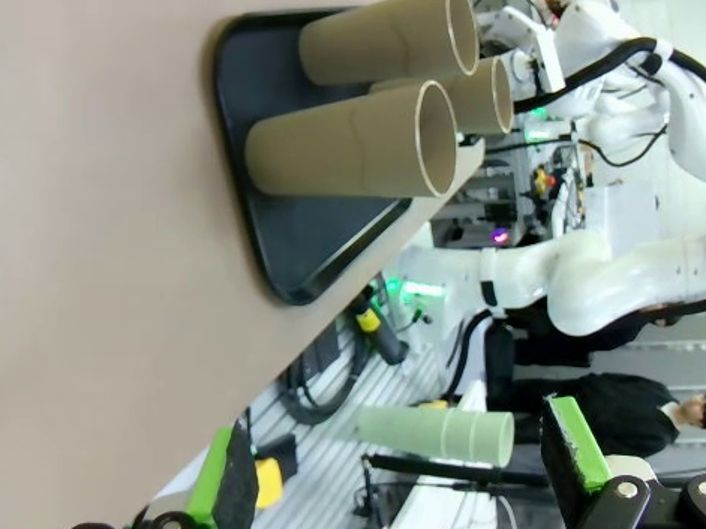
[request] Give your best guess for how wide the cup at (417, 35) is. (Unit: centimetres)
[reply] Approximately 7.3 cm
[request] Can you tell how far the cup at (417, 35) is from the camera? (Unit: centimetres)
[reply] Approximately 44.4 cm
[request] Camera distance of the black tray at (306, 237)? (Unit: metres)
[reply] Approximately 0.516 m
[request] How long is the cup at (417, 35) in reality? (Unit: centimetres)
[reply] Approximately 17.0 cm
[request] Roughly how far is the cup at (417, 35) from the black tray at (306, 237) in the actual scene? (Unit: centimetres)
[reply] Approximately 21.3 cm
